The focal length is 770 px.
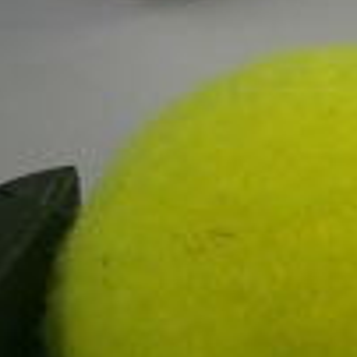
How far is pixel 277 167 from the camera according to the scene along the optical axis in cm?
7.6

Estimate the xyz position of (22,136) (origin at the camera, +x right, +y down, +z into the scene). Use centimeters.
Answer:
(-3.5, -0.9, 18.6)

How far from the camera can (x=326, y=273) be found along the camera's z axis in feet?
0.224

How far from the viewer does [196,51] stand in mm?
189

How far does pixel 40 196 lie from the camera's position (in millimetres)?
99

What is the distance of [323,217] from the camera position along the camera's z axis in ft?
0.233

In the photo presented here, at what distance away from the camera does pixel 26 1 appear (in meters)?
0.202

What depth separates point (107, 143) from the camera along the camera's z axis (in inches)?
7.16

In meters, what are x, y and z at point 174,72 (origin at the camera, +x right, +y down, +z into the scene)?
(0.000, -0.025, 0.188)

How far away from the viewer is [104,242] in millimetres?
85

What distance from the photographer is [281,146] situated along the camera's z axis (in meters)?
0.077
